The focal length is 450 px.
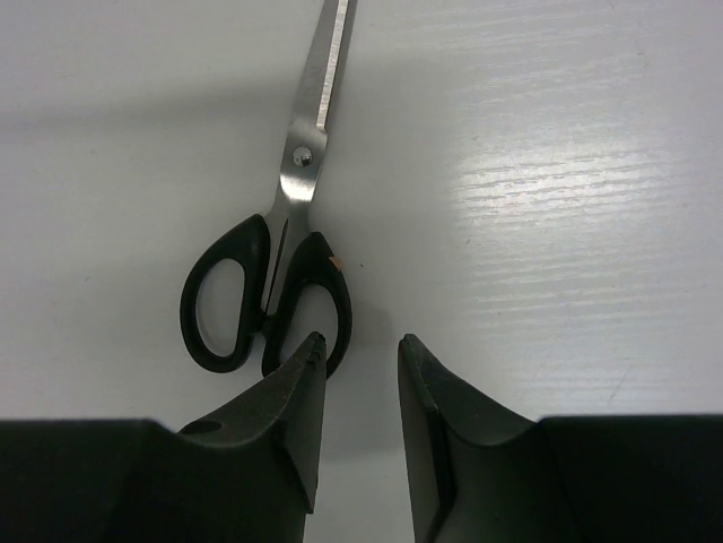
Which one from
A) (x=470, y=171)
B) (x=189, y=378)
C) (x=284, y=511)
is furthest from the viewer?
(x=189, y=378)

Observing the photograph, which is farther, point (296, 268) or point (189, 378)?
point (189, 378)

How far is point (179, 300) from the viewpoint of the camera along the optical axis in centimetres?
17.3

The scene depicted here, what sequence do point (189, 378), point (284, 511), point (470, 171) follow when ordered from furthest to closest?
point (189, 378)
point (470, 171)
point (284, 511)

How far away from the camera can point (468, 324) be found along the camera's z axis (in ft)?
0.54

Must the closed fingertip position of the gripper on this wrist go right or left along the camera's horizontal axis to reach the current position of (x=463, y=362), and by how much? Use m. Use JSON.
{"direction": "right", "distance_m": 0.038}

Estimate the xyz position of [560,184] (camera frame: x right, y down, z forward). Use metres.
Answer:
(0.065, -0.030, 0.149)

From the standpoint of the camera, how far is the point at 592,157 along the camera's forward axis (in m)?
0.15

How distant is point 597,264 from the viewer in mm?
154

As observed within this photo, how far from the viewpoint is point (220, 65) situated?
15.1 centimetres

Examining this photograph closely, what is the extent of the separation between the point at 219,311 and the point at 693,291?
0.17m

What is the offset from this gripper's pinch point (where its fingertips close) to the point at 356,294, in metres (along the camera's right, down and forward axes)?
(-0.002, -0.016, 0.015)

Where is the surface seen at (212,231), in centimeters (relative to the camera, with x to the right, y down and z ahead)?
(-5.7, -1.6, 16.5)

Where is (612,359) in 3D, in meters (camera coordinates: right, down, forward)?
(0.090, 0.031, 0.161)

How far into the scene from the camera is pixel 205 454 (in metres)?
0.04

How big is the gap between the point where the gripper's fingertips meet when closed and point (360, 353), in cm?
2.2

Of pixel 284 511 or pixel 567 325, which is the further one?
pixel 567 325

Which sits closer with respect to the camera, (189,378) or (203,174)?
(203,174)

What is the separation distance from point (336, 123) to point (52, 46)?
0.10 m

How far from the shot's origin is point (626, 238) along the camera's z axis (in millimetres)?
151

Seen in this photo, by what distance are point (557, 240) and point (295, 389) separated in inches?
4.20

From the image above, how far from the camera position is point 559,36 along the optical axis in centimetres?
13.9

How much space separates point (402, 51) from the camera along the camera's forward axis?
5.69 inches

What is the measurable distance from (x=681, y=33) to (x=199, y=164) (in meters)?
0.16

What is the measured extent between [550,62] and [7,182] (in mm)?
202

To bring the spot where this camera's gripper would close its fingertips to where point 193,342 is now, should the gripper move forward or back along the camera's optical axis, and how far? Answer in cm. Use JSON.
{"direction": "forward", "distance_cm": 2.1}

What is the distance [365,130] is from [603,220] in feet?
0.28
